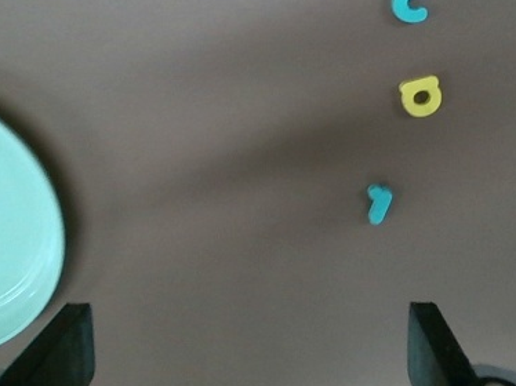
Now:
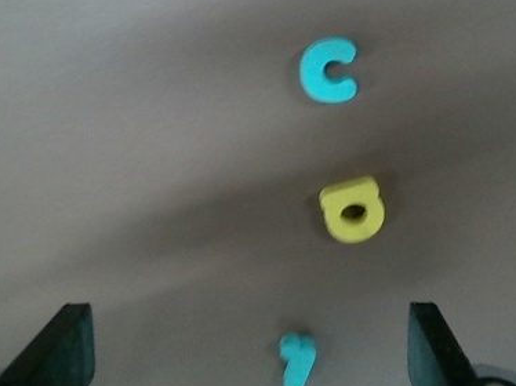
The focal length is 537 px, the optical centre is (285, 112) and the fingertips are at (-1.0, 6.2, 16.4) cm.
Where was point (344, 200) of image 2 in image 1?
[415, 88]
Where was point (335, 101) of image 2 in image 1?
[414, 21]
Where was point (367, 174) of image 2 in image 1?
[431, 72]
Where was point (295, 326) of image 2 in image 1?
[378, 178]
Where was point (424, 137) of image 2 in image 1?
[469, 47]
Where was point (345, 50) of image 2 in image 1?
out of view
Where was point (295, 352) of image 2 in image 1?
[378, 194]
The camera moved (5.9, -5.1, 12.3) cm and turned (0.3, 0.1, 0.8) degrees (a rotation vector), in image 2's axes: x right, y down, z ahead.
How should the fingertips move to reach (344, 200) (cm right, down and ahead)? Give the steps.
Match in image 1: (415, 88)
Lens distortion: small
With the camera's turn undone = (415, 88) rotated by (-0.3, -0.1, -0.8) degrees = (414, 89)
Shift in y = 89 - 200 = -111 px
Pixels from centre = 89 - 112 = -23 px
Depth = (focal length * move down - pixels from centre * move ahead) / shift = (537 * (-5.1) - (-23) * 12.3) / (-111) = (-2738.7 - (-282.9)) / (-111) = -2455.8 / (-111) = 22.1 cm
Right of the camera = (x - centre x) * depth / focal length = (344 - 285) * 22.1 / 537 = 2.4 cm
Down from the camera = (y - centre y) * depth / focal length = (200 - 112) * 22.1 / 537 = 3.6 cm
From the fingertips = (right, down, depth) - fingertips = (2.4, 3.6, 22.1) - (-1.0, 6.2, 16.4) = (3.4, -2.6, 5.7) cm
Between the fingers? no
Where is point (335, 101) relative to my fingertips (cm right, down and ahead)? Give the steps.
Match in image 1: (414, 21)
Lens distortion: small
With the camera's turn undone = (414, 21) rotated by (-0.3, -0.1, -0.8) degrees = (412, 22)
Shift in y = 22 - 101 = -79 px
Pixels from centre = 22 - 112 = -90 px
Depth = (focal length * move down - pixels from centre * move ahead) / shift = (537 * (-5.1) - (-90) * 12.3) / (-79) = (-2738.7 - (-1107)) / (-79) = -1631.7 / (-79) = 20.7 cm
Right of the camera = (x - centre x) * depth / focal length = (335 - 285) * 20.7 / 537 = 1.9 cm
Down from the camera = (y - centre y) * depth / focal length = (101 - 112) * 20.7 / 537 = -0.4 cm
From the fingertips = (right, down, depth) - fingertips = (1.9, -0.4, 20.7) - (-1.0, 6.2, 16.4) = (2.9, -6.6, 4.3) cm
Between the fingers? no
